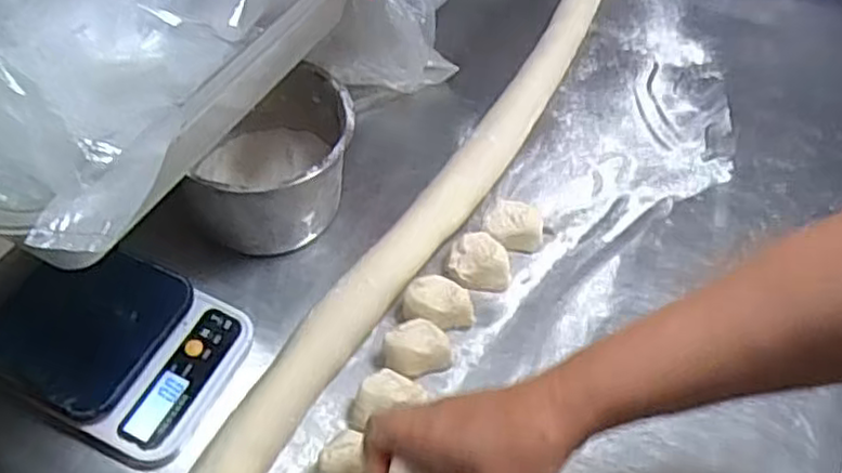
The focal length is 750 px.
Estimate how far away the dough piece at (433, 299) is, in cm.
62.0
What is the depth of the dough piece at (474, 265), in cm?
65.4
